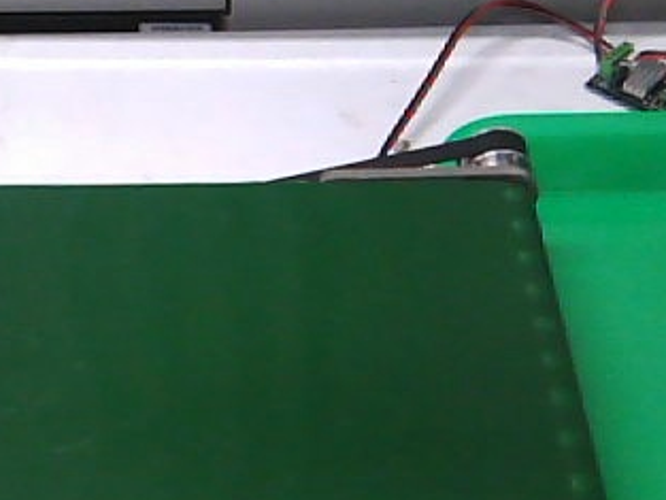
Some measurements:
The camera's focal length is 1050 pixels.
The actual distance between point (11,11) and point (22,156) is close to 0.11 m.
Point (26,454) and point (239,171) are 0.22 m apart.
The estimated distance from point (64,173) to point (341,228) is 0.17 m.
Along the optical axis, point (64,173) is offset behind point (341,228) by 0.11 m.
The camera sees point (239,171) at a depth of 0.49 m.
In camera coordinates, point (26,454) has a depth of 0.31 m.
